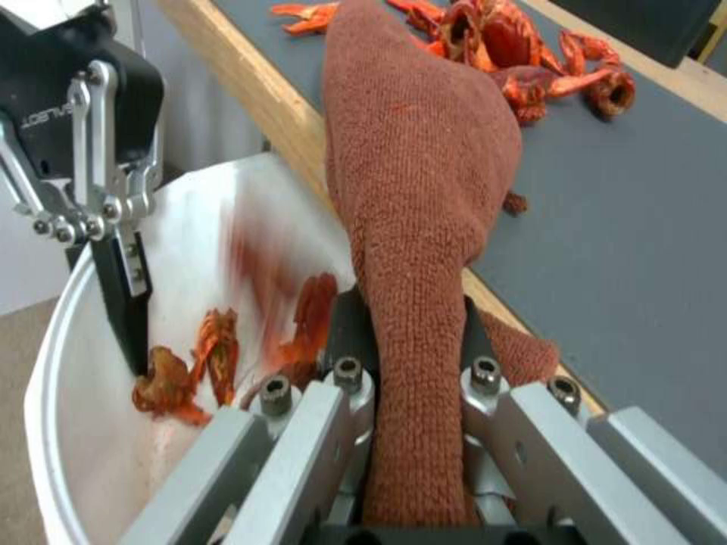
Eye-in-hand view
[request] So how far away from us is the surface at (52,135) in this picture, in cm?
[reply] 17.9
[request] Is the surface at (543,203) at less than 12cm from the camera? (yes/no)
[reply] No
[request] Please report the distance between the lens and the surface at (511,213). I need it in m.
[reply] 0.205
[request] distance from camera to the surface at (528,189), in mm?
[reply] 223
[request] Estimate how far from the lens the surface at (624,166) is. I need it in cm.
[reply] 26.0
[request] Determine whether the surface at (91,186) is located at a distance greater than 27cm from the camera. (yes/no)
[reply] No
